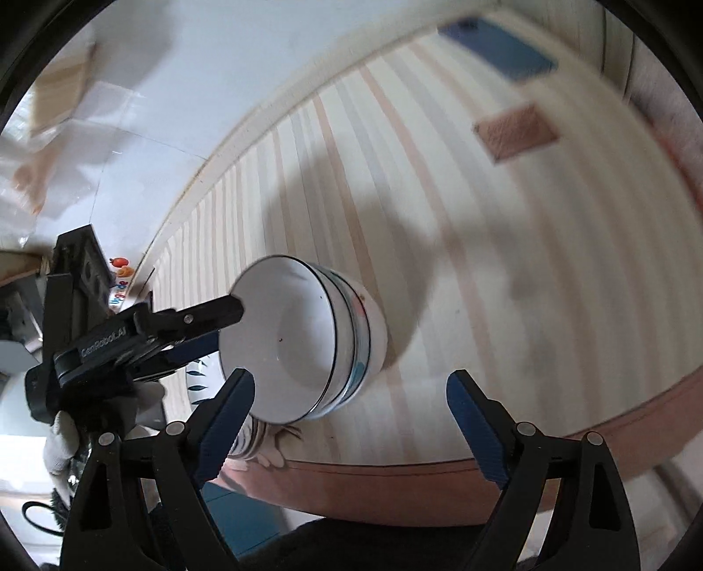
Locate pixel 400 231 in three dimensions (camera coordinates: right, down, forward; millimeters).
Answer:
(44, -59, 232)

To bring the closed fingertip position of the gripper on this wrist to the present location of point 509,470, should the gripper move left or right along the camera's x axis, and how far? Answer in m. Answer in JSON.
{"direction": "right", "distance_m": 0.043}

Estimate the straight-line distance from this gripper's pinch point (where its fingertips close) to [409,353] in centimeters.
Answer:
10.3

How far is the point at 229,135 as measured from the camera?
352mm

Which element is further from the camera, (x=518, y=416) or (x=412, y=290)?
(x=412, y=290)

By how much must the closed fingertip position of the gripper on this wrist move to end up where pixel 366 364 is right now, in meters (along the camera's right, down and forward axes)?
(0.010, 0.007, 0.046)

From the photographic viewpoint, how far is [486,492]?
0.166 metres

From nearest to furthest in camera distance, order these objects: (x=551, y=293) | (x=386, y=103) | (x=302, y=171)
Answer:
(x=551, y=293) < (x=386, y=103) < (x=302, y=171)

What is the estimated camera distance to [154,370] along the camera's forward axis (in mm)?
191

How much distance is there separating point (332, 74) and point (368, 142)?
15.8 centimetres

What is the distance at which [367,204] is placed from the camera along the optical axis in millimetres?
251

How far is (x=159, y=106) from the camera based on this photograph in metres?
0.241

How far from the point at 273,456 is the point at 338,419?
0.438ft

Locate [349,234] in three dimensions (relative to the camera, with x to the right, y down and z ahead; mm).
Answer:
(-1, -63, 261)

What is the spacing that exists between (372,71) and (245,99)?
18.7 cm

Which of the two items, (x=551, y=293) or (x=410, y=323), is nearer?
(x=551, y=293)

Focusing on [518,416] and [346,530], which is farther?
[346,530]

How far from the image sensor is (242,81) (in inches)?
10.36

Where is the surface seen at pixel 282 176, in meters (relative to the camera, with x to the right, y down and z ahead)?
(-0.089, -0.161, 0.325)

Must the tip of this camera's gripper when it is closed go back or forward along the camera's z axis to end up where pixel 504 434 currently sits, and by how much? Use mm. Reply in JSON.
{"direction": "back", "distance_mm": 66}

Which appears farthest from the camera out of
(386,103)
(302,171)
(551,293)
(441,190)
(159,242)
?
(159,242)

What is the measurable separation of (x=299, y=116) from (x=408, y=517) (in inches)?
20.22

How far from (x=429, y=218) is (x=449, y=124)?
10.2 cm

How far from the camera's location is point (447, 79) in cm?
20.6

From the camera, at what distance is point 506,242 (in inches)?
7.13

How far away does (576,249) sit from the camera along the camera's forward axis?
0.148 meters

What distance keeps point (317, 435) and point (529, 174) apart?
324 mm
